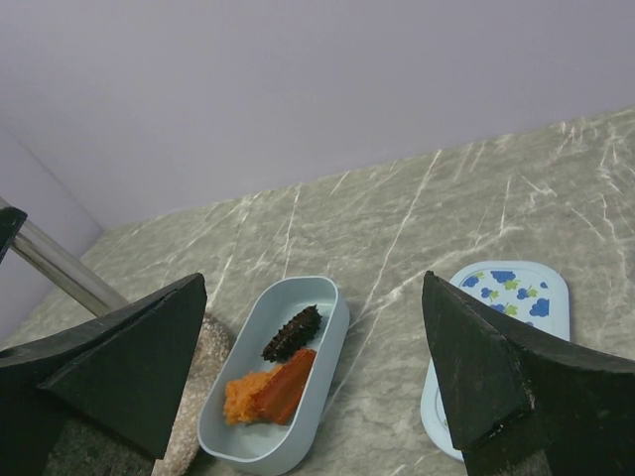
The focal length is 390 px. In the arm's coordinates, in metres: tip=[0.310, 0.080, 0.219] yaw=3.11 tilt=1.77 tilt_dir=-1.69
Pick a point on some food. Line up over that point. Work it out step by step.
Food: at (239, 411)
Spot straight below the gripper: below the image
Offset right in the image ≈ -0.155 m
Offset up in the image ≈ 0.067 m
Image right, in the arm's axes = (cos(yaw), sin(yaw)) = (cos(3.11), sin(3.11)) = (-1.000, 0.032)
Image up, in the arm's axes = (-sin(yaw), cos(yaw)) = (-0.032, -1.000)
Move = offset right × image right + offset up × image up = -0.155 × (-1.000, 0.032) + 0.067 × (-0.032, -1.000) = (0.153, -0.072) m
Goal = tip + move = (0.310, 0.080) + (0.153, -0.072) = (0.463, 0.008) m
Distance to move = √(0.153² + (-0.072)²) = 0.169 m
Lined up before moving (within 0.02 m)? 0.169 ≥ 0.02, so no
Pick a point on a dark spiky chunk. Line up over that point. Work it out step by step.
Dark spiky chunk: at (301, 329)
Spot straight below the gripper: below the image
Offset right in the image ≈ -0.106 m
Offset up in the image ≈ 0.148 m
Image right, in the arm's axes = (cos(yaw), sin(yaw)) = (cos(3.11), sin(3.11)) = (-1.000, 0.032)
Image up, in the arm's axes = (-sin(yaw), cos(yaw)) = (-0.032, -1.000)
Move = offset right × image right + offset up × image up = -0.106 × (-1.000, 0.032) + 0.148 × (-0.032, -1.000) = (0.101, -0.151) m
Goal = tip + move = (0.310, 0.080) + (0.101, -0.151) = (0.411, -0.071) m
Distance to move = √(0.101² + (-0.151)²) = 0.182 m
Lined up before moving (within 0.02 m)? 0.182 ≥ 0.02, so no
